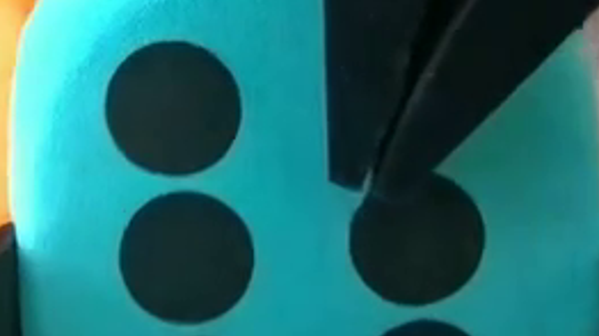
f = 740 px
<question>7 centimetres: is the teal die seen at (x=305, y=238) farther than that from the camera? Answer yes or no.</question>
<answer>Yes</answer>
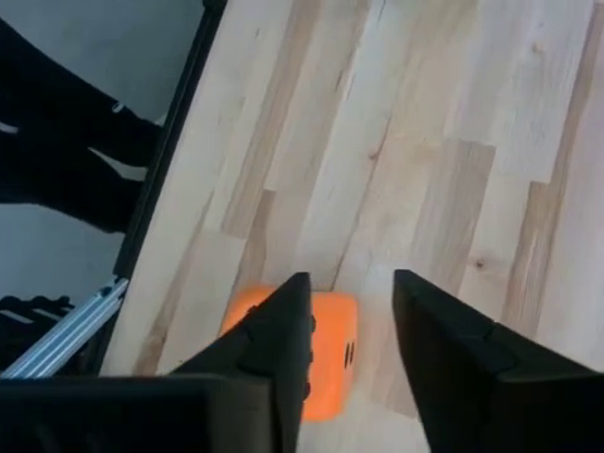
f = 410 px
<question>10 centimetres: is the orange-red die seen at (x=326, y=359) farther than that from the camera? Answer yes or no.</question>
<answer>Yes</answer>
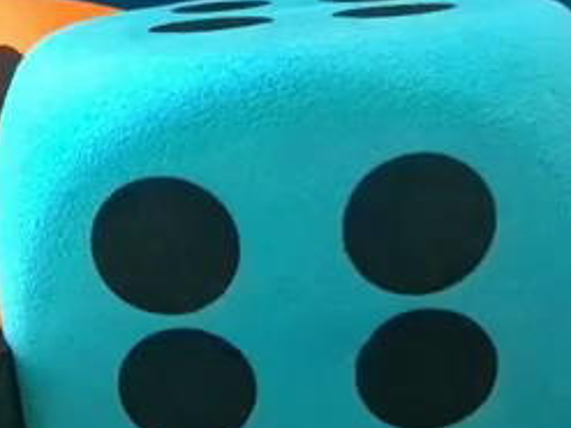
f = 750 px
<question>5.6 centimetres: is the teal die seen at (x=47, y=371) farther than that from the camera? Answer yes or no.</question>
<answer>Yes</answer>
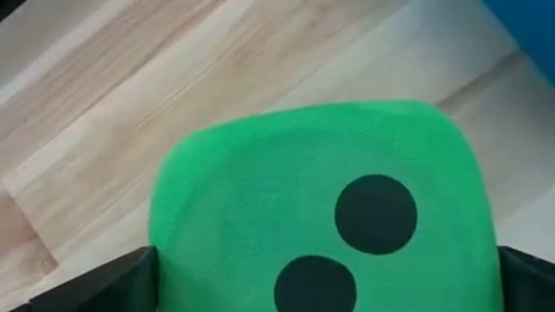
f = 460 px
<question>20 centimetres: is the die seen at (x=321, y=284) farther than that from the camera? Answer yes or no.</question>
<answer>No</answer>
